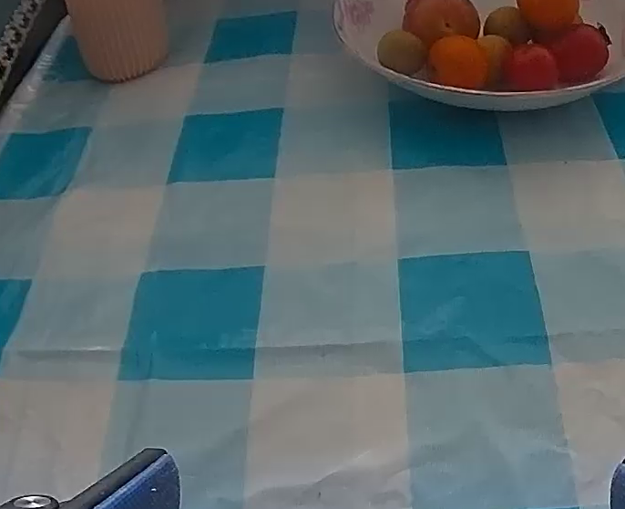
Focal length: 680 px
What's the distance to the fruit at column 492, row 43 from the camera position in centimeters?
Answer:
33.8 centimetres
What's the depth of the spot at column 54, row 335 in this frame in centimeters?
Answer:
28.0 centimetres
Estimate how far from the lens the spot at column 179, row 88 is. Give it in centimeters.
Answer:
39.9 centimetres
How far is the fruit at column 492, row 43 away from the spot at column 46, row 216 in centimeters?
Answer:
24.7 centimetres
Along the viewing direction, how far away is the spot at column 554, row 139 in centimeters?
Answer:
32.7 centimetres
depth from camera for the spot at column 46, row 216
Give it in centimeters.
Answer:
33.3 centimetres
How far apart are the spot at column 179, row 88 and the spot at column 554, row 139 in real space, point to point in centimeters?
Answer:
21.8 centimetres
what is distance between the spot at column 54, row 335 and the spot at column 241, row 179
Give it in centimeters.
Answer:
11.7 centimetres
